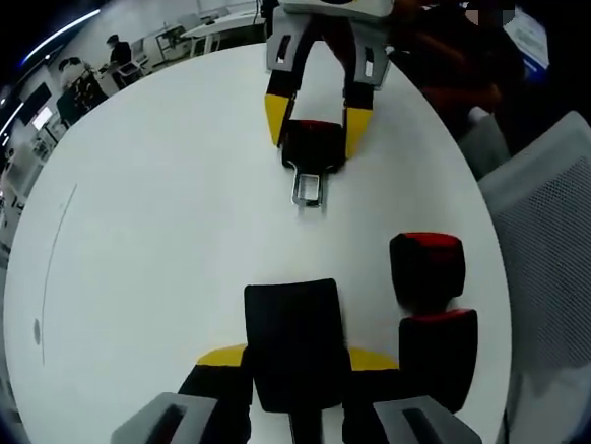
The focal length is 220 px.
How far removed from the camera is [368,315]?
5.05 inches

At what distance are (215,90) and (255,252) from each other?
0.915 feet

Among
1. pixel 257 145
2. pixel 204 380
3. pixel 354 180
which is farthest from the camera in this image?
pixel 257 145

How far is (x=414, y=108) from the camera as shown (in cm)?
24.1

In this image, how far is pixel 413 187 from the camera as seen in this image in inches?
6.89

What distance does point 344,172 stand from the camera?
0.601 feet

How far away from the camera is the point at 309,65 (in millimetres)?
304

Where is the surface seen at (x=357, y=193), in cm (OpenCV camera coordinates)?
(5.2, -2.4, 17.2)

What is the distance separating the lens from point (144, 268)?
149 millimetres

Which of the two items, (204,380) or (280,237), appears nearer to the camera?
(204,380)

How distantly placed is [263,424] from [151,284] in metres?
0.14

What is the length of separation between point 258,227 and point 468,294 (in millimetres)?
183

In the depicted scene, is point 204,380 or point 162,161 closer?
point 204,380

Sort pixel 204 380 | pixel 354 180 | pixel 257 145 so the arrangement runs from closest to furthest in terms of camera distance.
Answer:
pixel 204 380 → pixel 354 180 → pixel 257 145

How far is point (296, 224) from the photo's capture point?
161 mm

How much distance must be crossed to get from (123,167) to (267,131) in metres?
0.20

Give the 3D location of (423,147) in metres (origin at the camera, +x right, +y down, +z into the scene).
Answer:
(0.143, -0.087, 0.201)

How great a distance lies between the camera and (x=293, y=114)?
0.23 m

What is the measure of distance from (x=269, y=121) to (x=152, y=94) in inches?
14.59

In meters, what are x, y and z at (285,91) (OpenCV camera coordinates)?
(-0.008, -0.105, 0.149)

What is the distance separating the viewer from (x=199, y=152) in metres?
0.21

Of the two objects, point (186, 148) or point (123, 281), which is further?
point (186, 148)

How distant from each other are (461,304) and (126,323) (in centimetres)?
28.2
